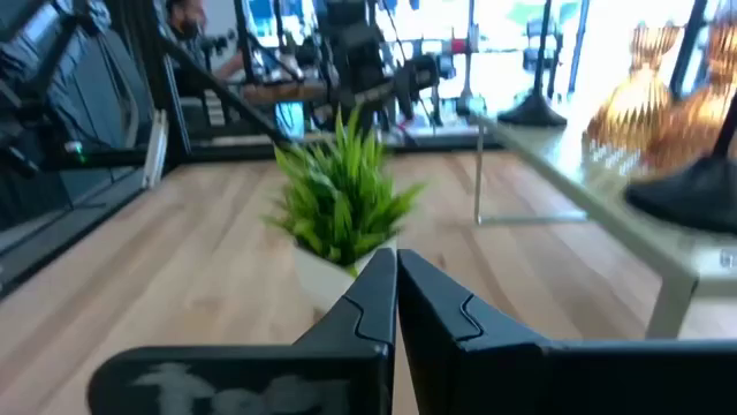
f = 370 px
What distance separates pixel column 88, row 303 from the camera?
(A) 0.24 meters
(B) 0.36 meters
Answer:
B
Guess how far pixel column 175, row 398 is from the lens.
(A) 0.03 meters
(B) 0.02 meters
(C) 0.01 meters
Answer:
A
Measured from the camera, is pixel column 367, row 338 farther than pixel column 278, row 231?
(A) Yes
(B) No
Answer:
B
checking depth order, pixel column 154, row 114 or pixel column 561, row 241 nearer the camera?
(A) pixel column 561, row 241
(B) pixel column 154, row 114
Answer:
A
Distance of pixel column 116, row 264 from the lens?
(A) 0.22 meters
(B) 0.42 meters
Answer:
B
